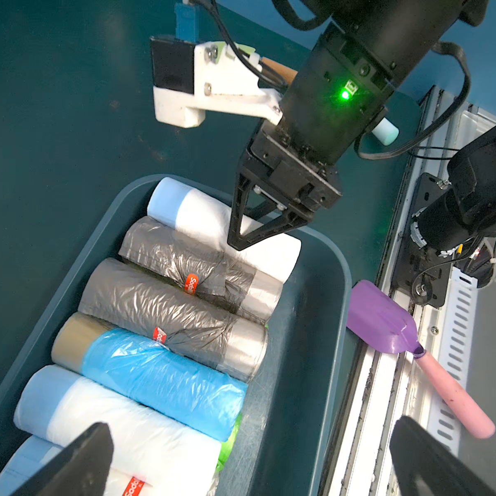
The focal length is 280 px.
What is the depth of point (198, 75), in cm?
18.0
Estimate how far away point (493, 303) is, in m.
0.391
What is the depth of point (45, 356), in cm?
23.5
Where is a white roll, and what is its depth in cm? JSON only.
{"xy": [164, 453], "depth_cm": 19.9}
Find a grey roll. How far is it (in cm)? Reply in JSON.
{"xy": [238, 288], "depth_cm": 24.9}
